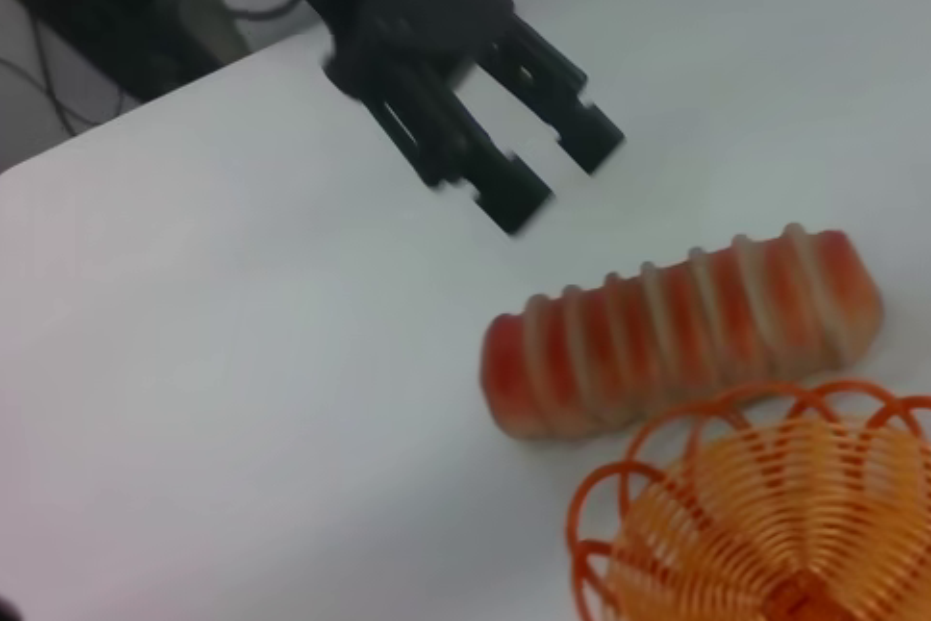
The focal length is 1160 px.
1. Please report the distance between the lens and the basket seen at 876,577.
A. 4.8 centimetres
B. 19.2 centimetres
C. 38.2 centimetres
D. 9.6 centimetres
C
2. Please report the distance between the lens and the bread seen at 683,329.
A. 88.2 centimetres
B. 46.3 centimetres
B
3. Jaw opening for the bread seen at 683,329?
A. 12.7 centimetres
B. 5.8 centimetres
B
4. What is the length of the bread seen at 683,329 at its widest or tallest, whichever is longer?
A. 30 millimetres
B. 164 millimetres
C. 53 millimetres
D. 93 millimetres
B
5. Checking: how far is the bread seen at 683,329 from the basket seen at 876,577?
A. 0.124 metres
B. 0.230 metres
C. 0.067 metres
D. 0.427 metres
A
